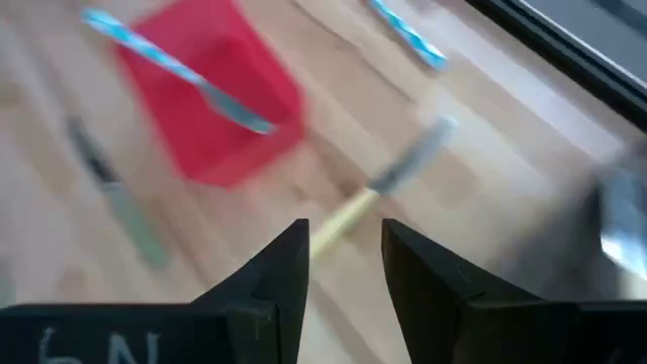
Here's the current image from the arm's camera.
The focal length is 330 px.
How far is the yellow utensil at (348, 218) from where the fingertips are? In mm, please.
195 mm
